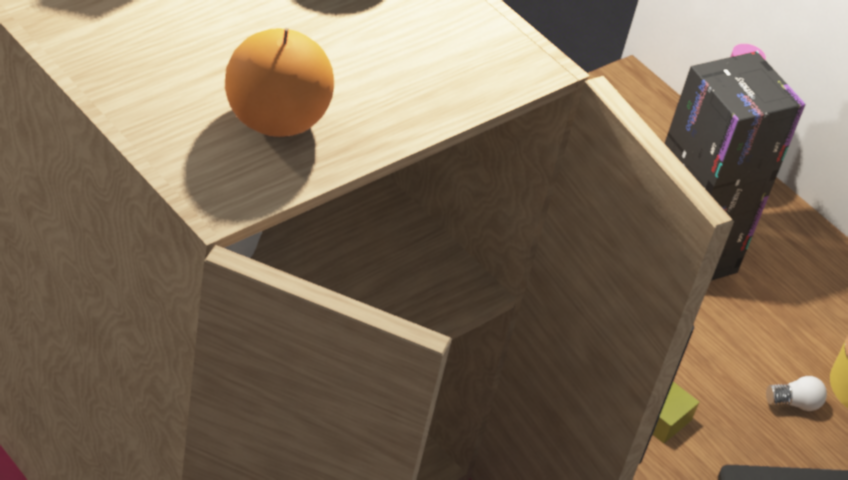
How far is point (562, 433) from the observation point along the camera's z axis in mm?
1256

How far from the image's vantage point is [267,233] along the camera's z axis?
4.135 feet

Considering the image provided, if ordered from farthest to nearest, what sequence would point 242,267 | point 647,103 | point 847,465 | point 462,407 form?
point 647,103 > point 847,465 > point 462,407 > point 242,267

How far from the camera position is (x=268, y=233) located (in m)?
1.260

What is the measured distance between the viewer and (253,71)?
995 mm

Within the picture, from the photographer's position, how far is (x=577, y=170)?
1.150 meters

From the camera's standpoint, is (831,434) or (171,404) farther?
(831,434)

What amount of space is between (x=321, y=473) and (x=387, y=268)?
0.818ft

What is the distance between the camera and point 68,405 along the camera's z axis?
121.3 centimetres

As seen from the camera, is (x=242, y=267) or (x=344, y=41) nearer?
(x=242, y=267)

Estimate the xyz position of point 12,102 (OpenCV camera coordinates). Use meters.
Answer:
(-0.251, -0.084, 1.095)

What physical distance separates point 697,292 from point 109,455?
40.4 centimetres

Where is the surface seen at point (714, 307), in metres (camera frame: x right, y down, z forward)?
(0.255, 0.059, 1.579)

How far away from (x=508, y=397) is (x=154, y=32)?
40.0 cm

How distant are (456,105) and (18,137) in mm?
272

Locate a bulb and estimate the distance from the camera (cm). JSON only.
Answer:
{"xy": [798, 393], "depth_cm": 149.1}

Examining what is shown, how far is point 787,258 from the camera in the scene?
1638 mm

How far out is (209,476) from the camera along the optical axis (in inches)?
42.42
